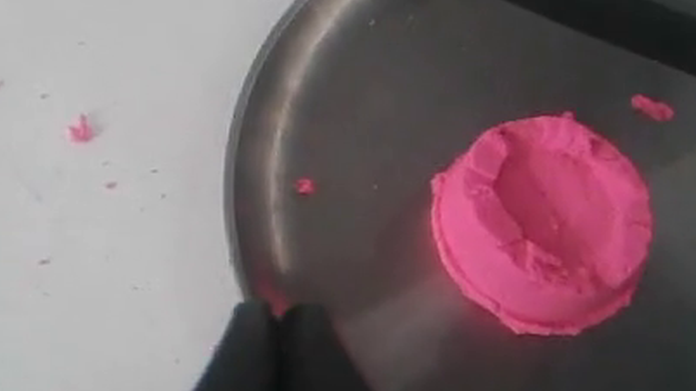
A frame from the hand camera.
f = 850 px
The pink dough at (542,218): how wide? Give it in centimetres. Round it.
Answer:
It's about 7 cm across.
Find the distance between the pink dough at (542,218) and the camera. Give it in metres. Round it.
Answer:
It's roughly 0.28 m from the lens.
